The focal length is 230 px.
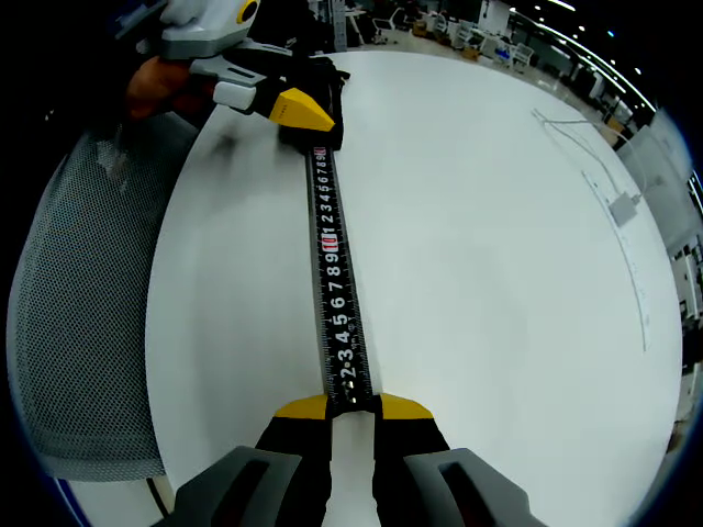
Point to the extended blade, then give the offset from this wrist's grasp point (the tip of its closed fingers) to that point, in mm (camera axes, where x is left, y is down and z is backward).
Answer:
(335,276), offset (14, -64, -1)

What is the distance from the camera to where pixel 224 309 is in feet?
0.466

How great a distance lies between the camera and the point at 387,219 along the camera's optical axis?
6.30 inches

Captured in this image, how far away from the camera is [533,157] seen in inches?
7.31

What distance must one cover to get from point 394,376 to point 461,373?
0.043 m

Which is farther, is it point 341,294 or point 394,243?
point 394,243

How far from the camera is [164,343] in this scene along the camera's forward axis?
0.433 feet

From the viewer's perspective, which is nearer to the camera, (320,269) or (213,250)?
(320,269)

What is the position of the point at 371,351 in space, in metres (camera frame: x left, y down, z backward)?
(-0.011, 0.042, -0.130)

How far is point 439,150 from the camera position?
0.600 ft

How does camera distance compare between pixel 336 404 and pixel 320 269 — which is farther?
pixel 320 269

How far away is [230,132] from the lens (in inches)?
8.56

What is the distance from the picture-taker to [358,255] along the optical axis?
151 mm

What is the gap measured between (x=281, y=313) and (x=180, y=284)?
0.095 metres

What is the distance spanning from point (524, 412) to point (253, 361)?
0.188 metres

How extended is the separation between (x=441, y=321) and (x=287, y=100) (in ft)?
0.639

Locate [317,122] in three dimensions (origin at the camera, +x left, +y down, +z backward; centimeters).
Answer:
(2.8, -12.5, -15.3)

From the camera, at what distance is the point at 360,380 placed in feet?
0.350
